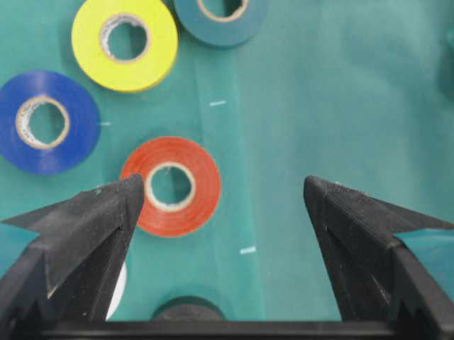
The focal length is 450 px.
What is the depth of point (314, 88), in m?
0.370
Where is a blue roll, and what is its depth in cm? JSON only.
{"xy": [44, 120], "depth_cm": 34.7}
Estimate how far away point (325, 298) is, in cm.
37.5
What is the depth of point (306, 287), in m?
0.373
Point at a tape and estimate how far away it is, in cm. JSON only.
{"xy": [172, 185], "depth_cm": 35.8}
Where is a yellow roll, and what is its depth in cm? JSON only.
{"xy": [125, 43], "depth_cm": 34.8}
